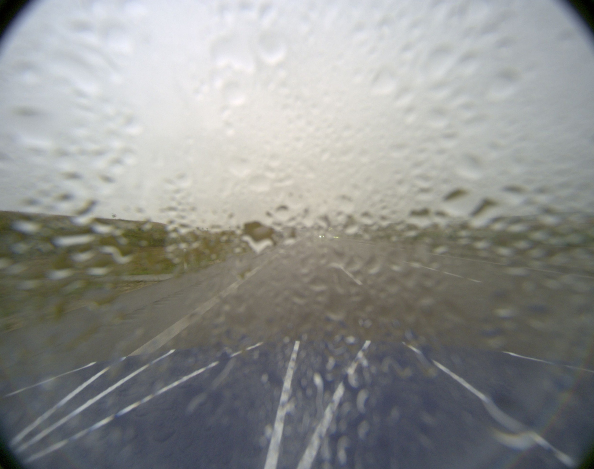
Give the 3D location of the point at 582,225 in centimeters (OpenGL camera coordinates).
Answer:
(3621, 147, -2660)

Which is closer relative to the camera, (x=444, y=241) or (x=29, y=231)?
(x=444, y=241)

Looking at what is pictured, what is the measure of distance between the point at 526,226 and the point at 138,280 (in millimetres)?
48747

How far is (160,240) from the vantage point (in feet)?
99.0

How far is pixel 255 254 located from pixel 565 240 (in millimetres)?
17548

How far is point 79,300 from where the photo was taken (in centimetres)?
606

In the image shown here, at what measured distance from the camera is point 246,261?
1364 centimetres

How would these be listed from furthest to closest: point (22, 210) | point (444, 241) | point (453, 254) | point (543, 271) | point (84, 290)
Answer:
point (22, 210) > point (444, 241) > point (453, 254) > point (543, 271) > point (84, 290)

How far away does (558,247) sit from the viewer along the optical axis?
8524 millimetres

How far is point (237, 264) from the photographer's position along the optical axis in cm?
1234

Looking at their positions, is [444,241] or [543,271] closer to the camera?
[543,271]

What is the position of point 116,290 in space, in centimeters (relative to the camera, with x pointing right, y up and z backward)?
(-600, -179, -688)

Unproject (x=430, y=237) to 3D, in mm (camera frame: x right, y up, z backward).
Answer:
(11007, -46, -17288)

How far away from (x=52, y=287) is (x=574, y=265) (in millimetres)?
18843

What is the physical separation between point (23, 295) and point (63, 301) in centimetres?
196

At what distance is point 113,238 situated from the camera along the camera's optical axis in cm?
2544

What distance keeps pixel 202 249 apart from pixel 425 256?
21394mm

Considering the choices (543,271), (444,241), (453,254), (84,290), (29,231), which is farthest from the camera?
(29,231)

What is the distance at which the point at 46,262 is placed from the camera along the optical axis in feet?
49.8

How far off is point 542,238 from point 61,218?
9960cm

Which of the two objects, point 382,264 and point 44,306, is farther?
point 382,264

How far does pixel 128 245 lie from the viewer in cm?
2562

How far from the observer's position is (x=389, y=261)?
461 inches
